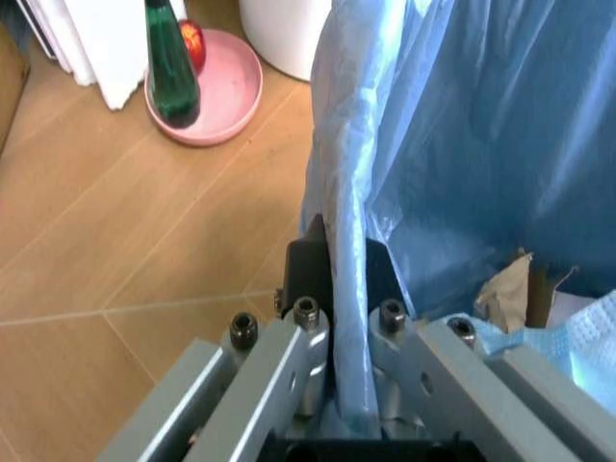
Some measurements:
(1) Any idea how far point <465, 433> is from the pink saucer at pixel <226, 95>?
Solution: 0.590 metres
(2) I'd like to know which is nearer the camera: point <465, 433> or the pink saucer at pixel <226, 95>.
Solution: point <465, 433>
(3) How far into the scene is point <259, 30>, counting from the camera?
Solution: 0.593 metres
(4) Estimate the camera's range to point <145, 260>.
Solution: 0.463 metres
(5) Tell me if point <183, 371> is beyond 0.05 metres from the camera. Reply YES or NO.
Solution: YES
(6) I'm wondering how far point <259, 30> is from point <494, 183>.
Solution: 0.507 metres
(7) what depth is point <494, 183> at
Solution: 0.226 metres
